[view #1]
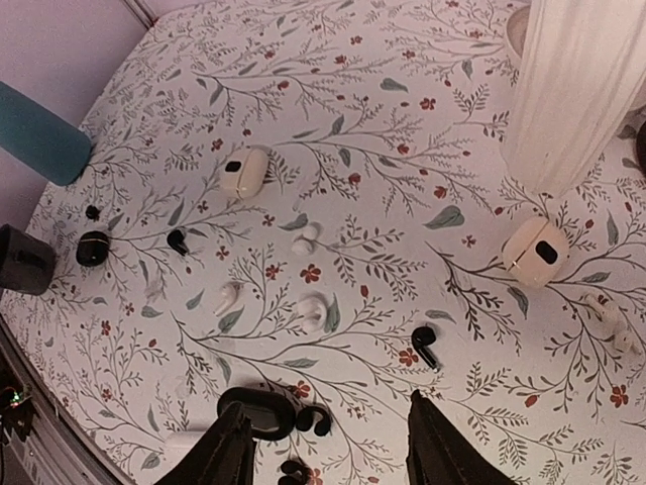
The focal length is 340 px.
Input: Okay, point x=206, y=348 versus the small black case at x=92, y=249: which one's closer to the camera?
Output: Point x=206, y=348.
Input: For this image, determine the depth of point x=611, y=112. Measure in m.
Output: Approximately 0.143 m.
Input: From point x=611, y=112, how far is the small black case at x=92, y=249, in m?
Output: Approximately 0.507 m.
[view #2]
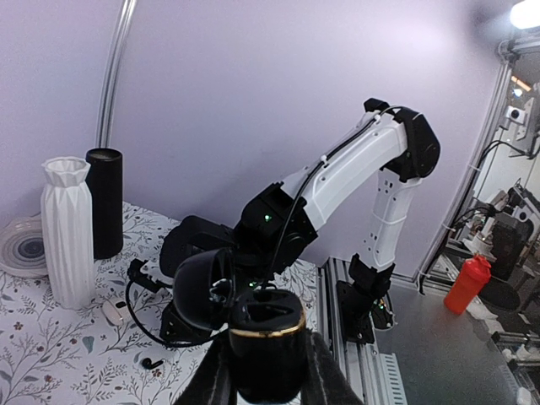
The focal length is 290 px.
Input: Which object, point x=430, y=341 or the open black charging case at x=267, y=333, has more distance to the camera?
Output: Point x=430, y=341.
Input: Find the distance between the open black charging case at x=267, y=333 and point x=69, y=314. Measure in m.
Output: Approximately 0.468 m.
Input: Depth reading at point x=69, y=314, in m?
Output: Approximately 0.367 m.
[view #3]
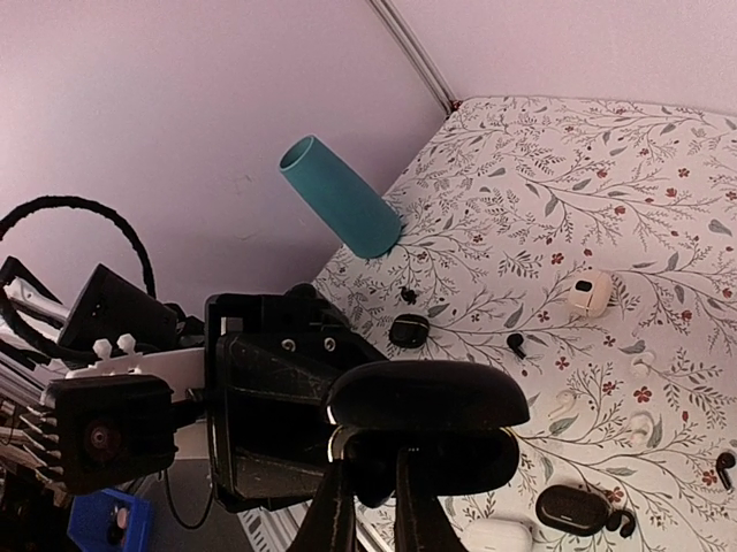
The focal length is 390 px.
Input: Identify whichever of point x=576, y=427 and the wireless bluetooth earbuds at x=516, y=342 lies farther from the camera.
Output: The wireless bluetooth earbuds at x=516, y=342.
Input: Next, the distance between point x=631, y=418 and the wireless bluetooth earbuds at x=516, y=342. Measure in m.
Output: Approximately 0.153 m.
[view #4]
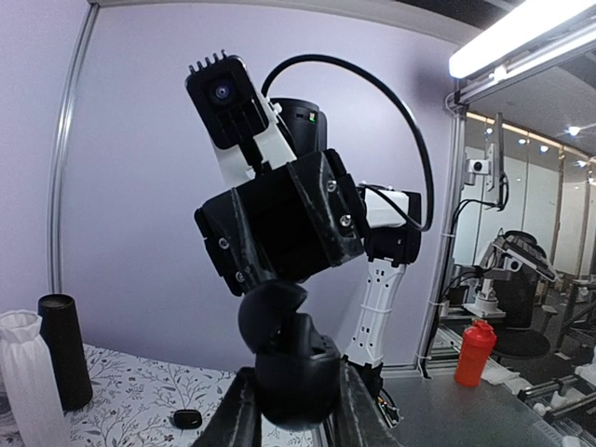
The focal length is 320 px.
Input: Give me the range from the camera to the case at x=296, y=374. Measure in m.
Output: Approximately 0.067 m.
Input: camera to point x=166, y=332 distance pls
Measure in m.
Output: Approximately 0.728 m.
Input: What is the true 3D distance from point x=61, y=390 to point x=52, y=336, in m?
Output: Approximately 0.110 m.
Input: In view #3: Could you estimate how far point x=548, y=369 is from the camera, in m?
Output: Approximately 0.369 m.
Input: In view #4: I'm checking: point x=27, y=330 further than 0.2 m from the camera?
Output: Yep.
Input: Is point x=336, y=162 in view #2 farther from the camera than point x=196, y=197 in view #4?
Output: Nope.
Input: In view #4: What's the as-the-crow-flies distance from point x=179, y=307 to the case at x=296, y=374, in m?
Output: Approximately 0.740 m.
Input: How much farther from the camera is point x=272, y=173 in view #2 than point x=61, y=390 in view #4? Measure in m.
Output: 0.325 m.
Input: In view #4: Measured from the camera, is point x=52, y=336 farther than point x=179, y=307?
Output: Nope.
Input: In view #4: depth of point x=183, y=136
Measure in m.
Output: Approximately 0.699 m.
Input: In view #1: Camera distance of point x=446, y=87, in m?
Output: Approximately 0.315 m.
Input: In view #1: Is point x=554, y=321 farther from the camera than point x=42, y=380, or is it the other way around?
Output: Point x=42, y=380.
